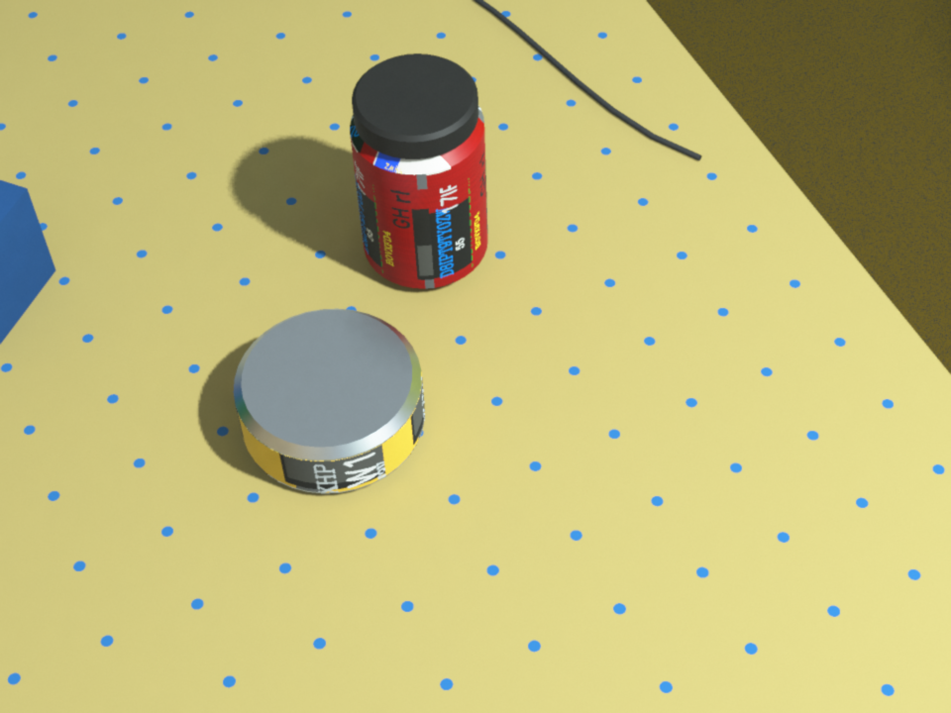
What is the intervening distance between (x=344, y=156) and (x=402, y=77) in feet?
0.413

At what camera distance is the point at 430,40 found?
0.924m

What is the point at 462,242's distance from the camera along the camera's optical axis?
2.585 feet

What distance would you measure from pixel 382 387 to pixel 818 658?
0.221 m

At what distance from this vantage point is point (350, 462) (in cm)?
72.0

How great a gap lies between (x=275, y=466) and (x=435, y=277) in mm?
131

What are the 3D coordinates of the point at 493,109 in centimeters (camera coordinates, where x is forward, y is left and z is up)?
(88.9, -1.0, 13.4)

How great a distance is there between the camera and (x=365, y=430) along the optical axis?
0.719 meters

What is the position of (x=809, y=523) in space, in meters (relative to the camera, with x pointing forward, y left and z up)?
(0.725, -0.147, -0.074)

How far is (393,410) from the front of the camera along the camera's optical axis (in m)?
0.725

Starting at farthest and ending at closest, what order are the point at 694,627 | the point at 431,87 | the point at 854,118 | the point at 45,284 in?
the point at 854,118 > the point at 45,284 > the point at 431,87 > the point at 694,627

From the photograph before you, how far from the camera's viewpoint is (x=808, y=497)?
28.87 inches

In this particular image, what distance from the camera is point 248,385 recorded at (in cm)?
73.6

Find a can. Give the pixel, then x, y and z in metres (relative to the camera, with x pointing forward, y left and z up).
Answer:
(330, 400), at (0.730, 0.064, -0.020)

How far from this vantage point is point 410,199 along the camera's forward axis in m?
0.755

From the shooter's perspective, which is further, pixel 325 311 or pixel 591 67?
pixel 591 67

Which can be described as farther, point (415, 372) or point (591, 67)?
point (591, 67)

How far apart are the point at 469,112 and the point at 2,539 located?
0.925 feet
